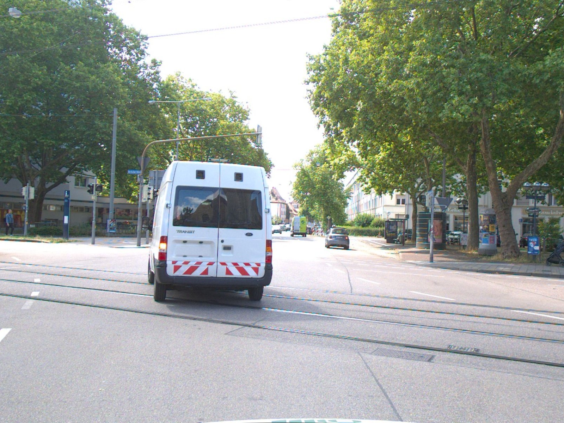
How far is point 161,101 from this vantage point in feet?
161

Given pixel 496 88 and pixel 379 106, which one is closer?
pixel 496 88

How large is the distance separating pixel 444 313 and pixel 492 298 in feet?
9.91

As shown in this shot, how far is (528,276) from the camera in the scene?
1970cm

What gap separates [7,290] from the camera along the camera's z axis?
10.7 metres

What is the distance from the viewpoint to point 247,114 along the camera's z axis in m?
74.0

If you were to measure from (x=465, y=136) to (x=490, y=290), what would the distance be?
2448 cm

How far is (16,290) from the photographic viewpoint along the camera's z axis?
10.8 meters

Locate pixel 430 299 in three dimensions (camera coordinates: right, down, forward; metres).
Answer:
(2.94, 1.66, 11.26)

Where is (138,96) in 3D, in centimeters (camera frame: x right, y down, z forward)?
(-1248, -956, 4960)

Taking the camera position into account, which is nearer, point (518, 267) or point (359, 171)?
point (518, 267)

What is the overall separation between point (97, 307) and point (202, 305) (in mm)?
1663

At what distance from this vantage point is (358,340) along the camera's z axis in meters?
7.08

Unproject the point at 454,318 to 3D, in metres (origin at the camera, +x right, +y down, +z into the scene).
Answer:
(2.68, 1.59, 8.83)

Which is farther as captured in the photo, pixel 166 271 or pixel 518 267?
pixel 518 267

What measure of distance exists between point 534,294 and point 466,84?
12793mm

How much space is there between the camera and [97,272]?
47.8 feet

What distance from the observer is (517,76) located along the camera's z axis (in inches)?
981

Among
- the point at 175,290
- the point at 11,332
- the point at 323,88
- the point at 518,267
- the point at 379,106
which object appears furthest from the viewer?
the point at 379,106

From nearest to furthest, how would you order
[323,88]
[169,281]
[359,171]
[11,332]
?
[11,332]
[169,281]
[323,88]
[359,171]

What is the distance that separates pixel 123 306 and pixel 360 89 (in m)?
20.8

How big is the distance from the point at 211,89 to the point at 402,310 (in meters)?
72.4

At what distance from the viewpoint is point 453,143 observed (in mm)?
36737
